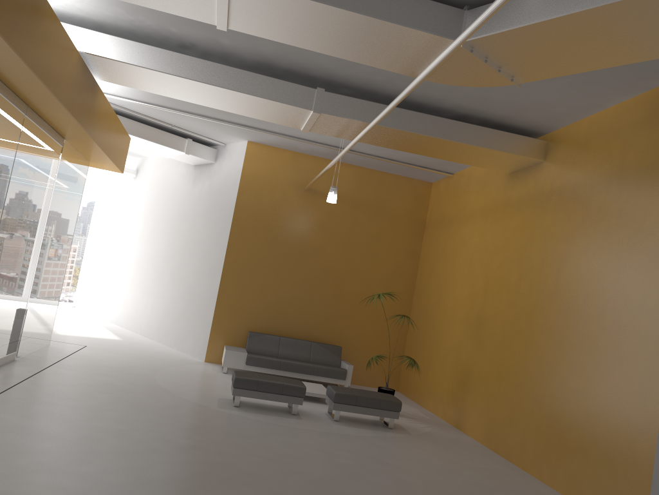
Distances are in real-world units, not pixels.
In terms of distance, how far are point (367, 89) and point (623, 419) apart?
194 inches

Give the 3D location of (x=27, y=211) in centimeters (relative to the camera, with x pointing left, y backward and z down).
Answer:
(399, -753, -47)

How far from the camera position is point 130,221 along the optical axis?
605 inches

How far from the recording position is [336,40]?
548 centimetres

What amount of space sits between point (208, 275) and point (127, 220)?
16.3 ft

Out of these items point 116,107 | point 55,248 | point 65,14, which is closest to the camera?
point 65,14

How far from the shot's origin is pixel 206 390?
8.47 meters

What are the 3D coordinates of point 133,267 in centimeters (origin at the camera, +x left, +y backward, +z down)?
(502, -1461, 52)

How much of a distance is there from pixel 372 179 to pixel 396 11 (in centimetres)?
716

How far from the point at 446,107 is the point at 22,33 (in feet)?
16.8

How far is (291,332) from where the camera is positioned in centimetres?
1158

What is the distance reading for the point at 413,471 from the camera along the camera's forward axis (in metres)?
6.18

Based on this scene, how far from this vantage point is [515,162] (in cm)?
829

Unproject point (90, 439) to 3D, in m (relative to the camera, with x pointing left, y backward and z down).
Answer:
(2.21, -5.29, 1.78)

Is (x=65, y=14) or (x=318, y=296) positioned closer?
(x=65, y=14)

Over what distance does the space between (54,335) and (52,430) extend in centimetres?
642

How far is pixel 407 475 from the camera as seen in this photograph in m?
5.97

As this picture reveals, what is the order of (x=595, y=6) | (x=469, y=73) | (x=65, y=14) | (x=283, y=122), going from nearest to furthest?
(x=595, y=6), (x=469, y=73), (x=65, y=14), (x=283, y=122)

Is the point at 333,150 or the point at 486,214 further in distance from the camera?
the point at 333,150

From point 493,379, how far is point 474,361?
0.68 metres

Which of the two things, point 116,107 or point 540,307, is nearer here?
point 540,307

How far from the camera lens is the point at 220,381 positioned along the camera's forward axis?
9.40 metres

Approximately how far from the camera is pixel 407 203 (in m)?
12.2
